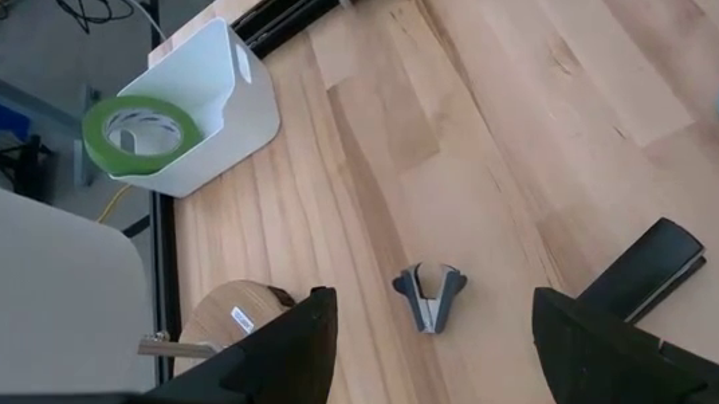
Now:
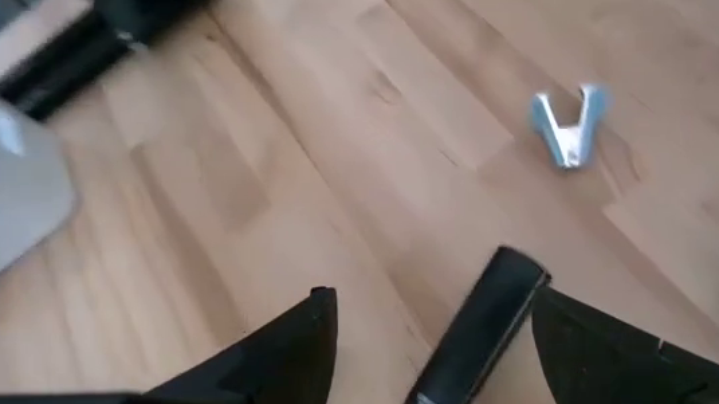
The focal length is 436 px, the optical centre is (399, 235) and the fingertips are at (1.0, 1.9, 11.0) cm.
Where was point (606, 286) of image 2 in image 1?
out of view
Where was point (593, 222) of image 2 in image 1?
out of view
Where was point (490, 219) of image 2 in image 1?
[651, 195]
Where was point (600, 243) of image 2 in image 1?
out of view
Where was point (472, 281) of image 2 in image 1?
[624, 247]
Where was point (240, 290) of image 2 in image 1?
[401, 219]
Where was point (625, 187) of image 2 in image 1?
out of view
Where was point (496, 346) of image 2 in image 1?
[637, 308]
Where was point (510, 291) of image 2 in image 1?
[659, 263]
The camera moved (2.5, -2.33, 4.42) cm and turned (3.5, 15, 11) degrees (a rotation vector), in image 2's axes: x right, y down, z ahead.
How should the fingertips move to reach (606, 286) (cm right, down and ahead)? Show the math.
In image 1: out of view, so can't triangulate
Depth ≈ 27.2 cm
Right of the camera ≈ 13.1 cm
Down from the camera ≈ 3.2 cm
From the fingertips = (right, down, depth) − fingertips = (13.1, 3.2, 27.2) − (1.0, 1.9, 11.0) = (12.1, 1.3, 16.2) cm
Between the fingers? no
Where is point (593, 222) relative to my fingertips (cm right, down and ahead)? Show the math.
In image 1: out of view, so can't triangulate
Depth ≈ 28.6 cm
Right of the camera = (x − centre x) × depth ÷ focal length = (593 − 399) × 28.6 ÷ 436 = 12.7 cm
Down from the camera = (y − centre y) × depth ÷ focal length = (222 − 235) × 28.6 ÷ 436 = -0.9 cm
From the fingertips = (right, down, depth) − fingertips = (12.7, -0.9, 28.6) − (1.0, 1.9, 11.0) = (11.7, -2.8, 17.6) cm
Between the fingers? no
